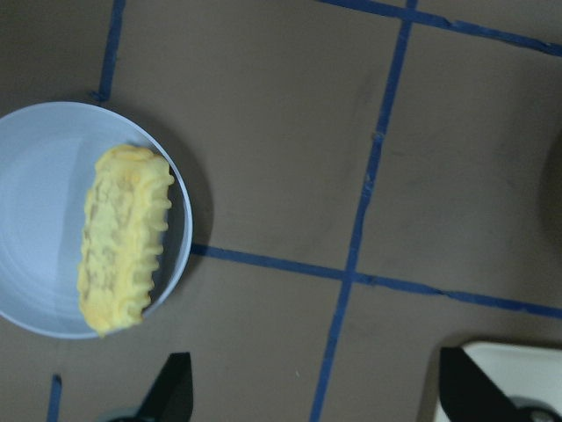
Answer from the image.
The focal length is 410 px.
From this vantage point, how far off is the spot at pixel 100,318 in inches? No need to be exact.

Approx. 13 in

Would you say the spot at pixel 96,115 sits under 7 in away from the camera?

No

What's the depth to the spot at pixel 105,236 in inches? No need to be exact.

Approx. 13 in

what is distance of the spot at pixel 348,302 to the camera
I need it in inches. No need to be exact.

Approx. 15 in

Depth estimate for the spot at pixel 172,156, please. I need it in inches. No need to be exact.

Approx. 14 in

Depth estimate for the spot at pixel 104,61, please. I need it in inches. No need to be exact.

Approx. 14 in

